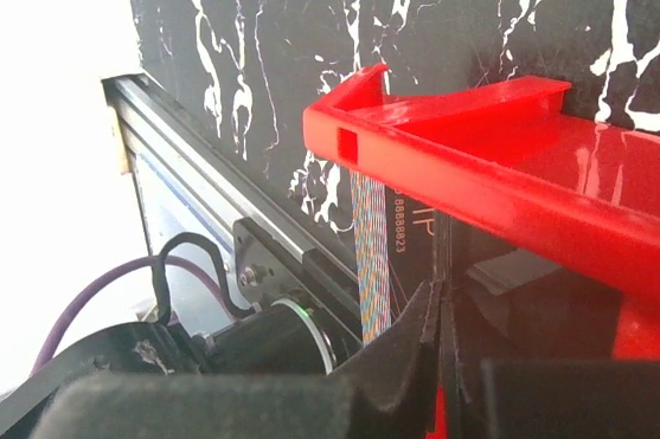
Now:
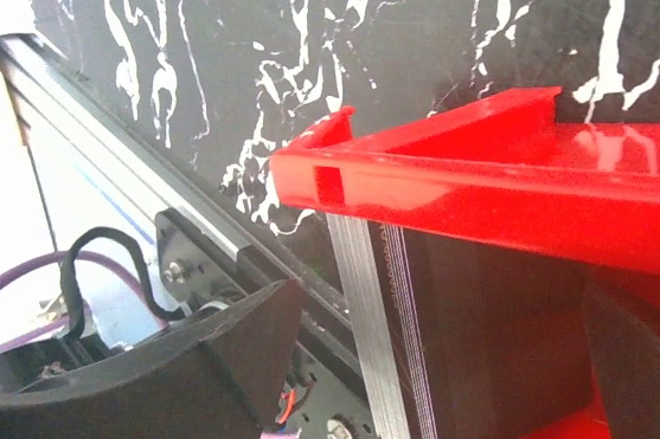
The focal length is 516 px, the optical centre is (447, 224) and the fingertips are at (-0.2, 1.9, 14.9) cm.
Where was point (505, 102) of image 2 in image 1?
[519, 89]
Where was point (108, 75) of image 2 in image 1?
[198, 100]
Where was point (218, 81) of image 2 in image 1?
[286, 93]
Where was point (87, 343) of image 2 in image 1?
[172, 330]
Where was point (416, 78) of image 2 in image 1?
[452, 70]
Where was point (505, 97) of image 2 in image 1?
[520, 84]
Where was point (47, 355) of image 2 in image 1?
[140, 335]
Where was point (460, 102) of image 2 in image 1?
[487, 85]
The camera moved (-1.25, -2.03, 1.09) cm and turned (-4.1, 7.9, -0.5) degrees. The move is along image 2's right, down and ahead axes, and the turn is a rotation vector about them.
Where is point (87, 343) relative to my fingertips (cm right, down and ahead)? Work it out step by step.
Same point in image 1: (172, 330)
Lens distortion: small
Without the rotation = (172, 330) rotated by (4.1, -7.9, 0.5) degrees = (76, 297)
Shift in y = 297 - 343 = -46 px
Pixels from centre = 297 - 224 = 73 px
Depth = (focal length * move down - pixels from centre * move ahead) / shift = (516 * (-2.03) - 73 * 1.09) / (-46) = (-1047.48 - 79.57) / (-46) = -1127.05 / (-46) = 24.5 cm
Right of the camera ≈ -17.3 cm
Down from the camera ≈ 5.8 cm
Offset = (right, down, depth) - fingertips = (-17.3, 5.8, 24.5) - (-0.2, 1.9, 14.9) = (-17.1, 3.9, 9.6) cm
If I closed now, would that point be between the fingertips? no
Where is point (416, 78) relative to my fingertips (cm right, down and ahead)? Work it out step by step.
Same point in image 1: (452, 70)
Lens distortion: small
Without the rotation = (452, 70) rotated by (4.1, -7.9, 0.5) degrees = (381, 27)
Shift in y = 27 - 78 = -51 px
Pixels from centre = 27 - 224 = -197 px
Depth = (focal length * move down - pixels from centre * move ahead) / shift = (516 * (-2.03) - (-197) * 1.09) / (-51) = (-1047.48 - (-214.73)) / (-51) = -832.75 / (-51) = 16.3 cm
Right of the camera = (x - centre x) * depth / focal length = (416 - 447) * 16.3 / 516 = -1.0 cm
Down from the camera = (y - centre y) * depth / focal length = (78 - 224) * 16.3 / 516 = -4.6 cm
Offset = (right, down, depth) - fingertips = (-1.0, -4.6, 16.3) - (-0.2, 1.9, 14.9) = (-0.8, -6.5, 1.4) cm
If I closed now, would that point be between the fingertips? no
